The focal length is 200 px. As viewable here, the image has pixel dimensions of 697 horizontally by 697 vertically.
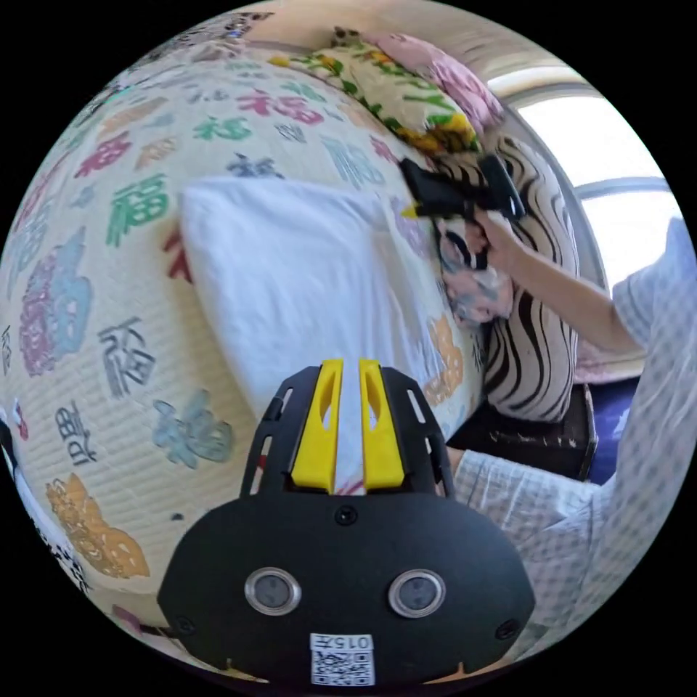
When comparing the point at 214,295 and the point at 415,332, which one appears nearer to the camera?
the point at 214,295

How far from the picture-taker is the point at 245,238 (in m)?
0.192

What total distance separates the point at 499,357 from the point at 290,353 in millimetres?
533

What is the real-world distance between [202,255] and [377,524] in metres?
0.253

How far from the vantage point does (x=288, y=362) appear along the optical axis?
211mm

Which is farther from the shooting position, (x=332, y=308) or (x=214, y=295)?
(x=332, y=308)

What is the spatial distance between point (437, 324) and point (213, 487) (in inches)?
17.45

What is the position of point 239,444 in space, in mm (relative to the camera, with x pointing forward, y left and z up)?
(179, 115, -91)

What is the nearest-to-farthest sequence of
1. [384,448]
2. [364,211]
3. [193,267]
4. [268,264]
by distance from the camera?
[384,448], [193,267], [268,264], [364,211]

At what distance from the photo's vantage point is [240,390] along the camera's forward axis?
0.185m

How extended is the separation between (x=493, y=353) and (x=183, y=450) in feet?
2.202

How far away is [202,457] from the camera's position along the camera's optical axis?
0.154m

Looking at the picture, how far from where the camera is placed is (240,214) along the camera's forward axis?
7.38 inches

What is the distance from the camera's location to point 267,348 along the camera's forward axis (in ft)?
0.655

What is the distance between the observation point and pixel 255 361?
0.192 metres

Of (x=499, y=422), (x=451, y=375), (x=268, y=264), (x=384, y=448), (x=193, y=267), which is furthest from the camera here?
(x=499, y=422)

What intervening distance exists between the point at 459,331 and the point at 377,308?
275mm

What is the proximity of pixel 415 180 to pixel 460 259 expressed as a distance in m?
0.251

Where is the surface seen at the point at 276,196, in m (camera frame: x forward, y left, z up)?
(0.214, 0.102, 0.215)

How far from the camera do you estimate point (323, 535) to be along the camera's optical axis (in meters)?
0.041

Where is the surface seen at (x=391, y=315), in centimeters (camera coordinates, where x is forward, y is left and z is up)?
(30.6, -6.0, 6.2)

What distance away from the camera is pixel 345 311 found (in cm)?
25.8

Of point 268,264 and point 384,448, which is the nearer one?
point 384,448
